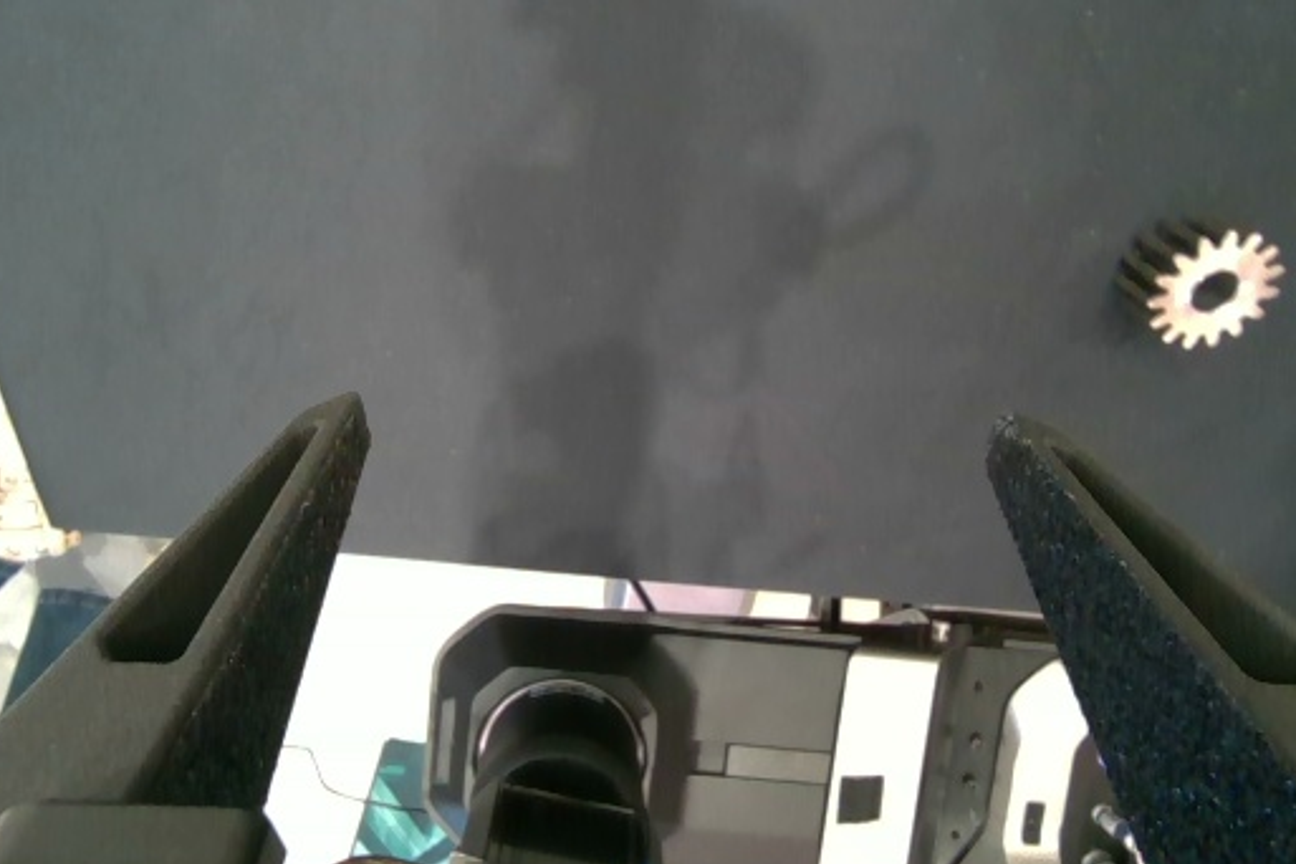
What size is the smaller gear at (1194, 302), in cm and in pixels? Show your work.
Actual size ≈ 4.2 cm
Opposite edges: (1186, 346), (1209, 225)
Size in pixels = sqrt((1209 - 1186)^2 + (346 - 225)^2) = 123 px
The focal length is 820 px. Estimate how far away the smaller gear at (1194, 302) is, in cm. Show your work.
Depth = focal length * actual size / size in pixels = 820 * 4.2 / 123 = 28.0 cm
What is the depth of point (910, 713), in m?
0.468
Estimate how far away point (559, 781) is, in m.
0.376
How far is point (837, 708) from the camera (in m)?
0.466
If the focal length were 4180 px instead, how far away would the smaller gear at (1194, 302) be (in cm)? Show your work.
Depth = focal length * actual size / size in pixels = 4180 * 4.2 / 123 = 142.7 cm
